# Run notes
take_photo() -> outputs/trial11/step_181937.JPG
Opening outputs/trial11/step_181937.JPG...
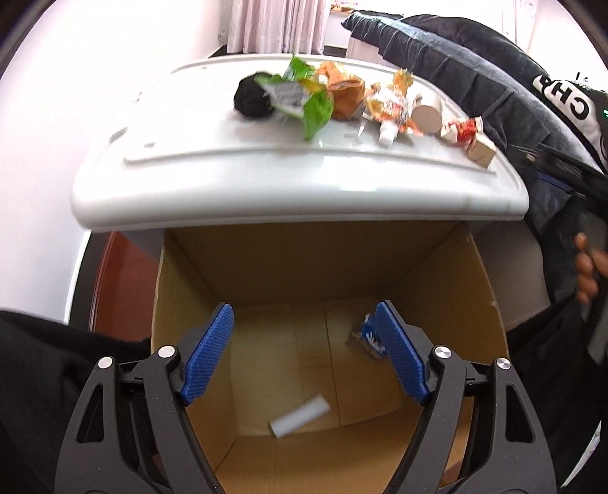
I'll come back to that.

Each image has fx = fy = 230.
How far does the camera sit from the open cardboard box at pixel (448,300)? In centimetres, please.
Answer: about 29.2cm
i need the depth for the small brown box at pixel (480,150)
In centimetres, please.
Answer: about 23.4cm
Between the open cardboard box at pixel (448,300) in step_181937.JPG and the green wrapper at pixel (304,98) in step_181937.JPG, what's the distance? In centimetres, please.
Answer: about 31.7cm
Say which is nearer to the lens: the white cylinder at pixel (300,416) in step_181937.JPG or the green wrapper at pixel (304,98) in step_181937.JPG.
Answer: the green wrapper
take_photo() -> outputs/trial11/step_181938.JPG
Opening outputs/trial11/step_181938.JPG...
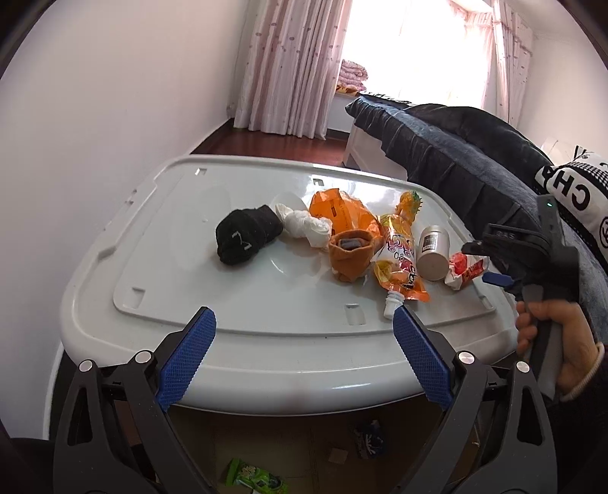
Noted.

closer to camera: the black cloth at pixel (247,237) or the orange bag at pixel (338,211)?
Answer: the black cloth
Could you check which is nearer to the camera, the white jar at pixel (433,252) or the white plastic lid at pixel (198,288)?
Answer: the white plastic lid
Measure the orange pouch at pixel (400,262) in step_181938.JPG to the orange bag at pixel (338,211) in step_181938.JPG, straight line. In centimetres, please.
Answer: about 10.7cm
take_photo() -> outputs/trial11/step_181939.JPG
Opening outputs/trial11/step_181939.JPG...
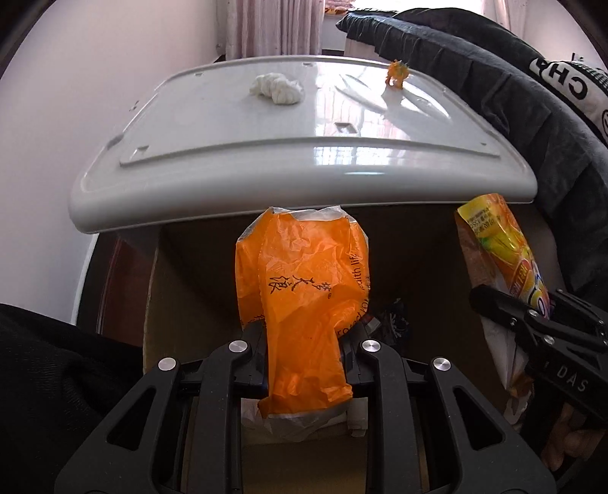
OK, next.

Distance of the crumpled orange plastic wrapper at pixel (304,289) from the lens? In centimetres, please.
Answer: about 8.8cm
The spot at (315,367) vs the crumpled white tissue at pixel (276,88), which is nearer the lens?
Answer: the spot at (315,367)
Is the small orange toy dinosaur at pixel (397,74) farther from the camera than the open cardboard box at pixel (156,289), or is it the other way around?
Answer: the small orange toy dinosaur
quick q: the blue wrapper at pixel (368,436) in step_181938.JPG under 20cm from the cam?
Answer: no
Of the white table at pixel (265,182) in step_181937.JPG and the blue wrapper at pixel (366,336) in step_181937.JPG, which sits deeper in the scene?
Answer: the blue wrapper
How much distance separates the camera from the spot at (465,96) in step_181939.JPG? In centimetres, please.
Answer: about 33.9cm
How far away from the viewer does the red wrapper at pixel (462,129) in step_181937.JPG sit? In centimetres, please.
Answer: about 24.0cm
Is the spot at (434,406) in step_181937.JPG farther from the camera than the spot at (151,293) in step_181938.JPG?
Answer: no
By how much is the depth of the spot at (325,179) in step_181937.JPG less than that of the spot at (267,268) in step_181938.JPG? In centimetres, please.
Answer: 6.7cm
